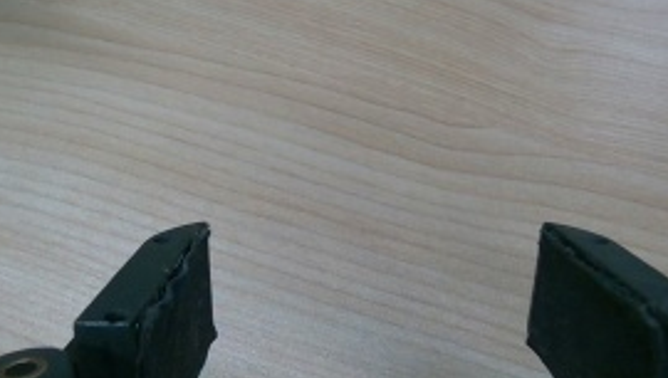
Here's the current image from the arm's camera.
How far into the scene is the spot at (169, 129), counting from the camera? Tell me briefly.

Depth: 17.0 cm.

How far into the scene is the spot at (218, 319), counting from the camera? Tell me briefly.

Depth: 13.5 cm.

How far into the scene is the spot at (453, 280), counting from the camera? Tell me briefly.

Depth: 14.6 cm.

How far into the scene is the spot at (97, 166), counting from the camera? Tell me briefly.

Depth: 16.1 cm.

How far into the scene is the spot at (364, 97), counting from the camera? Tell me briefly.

Depth: 18.2 cm.

